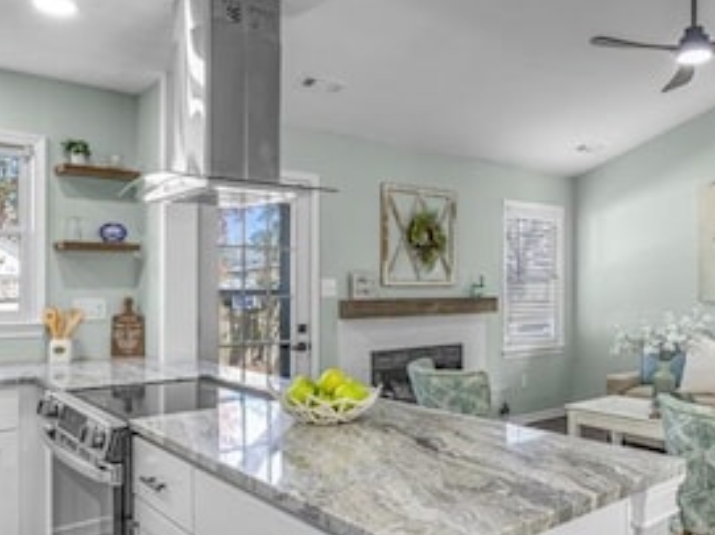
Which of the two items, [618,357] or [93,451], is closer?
[93,451]

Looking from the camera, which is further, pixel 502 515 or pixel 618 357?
pixel 618 357

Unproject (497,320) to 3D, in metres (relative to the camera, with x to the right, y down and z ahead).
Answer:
(1.30, 0.49, 6.10)

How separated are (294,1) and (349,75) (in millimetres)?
1576

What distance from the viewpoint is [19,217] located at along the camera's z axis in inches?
142

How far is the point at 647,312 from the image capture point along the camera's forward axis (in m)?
6.09

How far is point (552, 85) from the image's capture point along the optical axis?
15.6 ft

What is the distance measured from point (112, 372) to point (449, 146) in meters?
3.37

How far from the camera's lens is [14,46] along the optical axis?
322 centimetres

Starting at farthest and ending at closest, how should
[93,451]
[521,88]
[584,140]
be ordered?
[584,140]
[521,88]
[93,451]

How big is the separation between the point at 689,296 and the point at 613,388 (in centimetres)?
116

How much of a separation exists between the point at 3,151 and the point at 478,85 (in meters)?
2.88

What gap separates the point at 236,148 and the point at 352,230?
264 centimetres

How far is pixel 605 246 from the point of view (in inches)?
258

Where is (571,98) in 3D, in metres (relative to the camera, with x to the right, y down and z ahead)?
(1.60, -1.24, 5.02)

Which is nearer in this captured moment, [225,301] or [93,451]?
[93,451]

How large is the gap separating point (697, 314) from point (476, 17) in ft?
11.1

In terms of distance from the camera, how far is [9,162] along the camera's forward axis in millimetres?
3600

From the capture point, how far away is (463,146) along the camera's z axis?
5.59m

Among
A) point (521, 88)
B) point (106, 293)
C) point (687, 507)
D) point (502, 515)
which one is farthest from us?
point (521, 88)

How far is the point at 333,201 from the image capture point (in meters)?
4.98

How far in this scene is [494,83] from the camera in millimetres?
4612

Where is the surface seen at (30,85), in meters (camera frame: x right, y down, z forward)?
(-1.64, -0.91, 3.61)
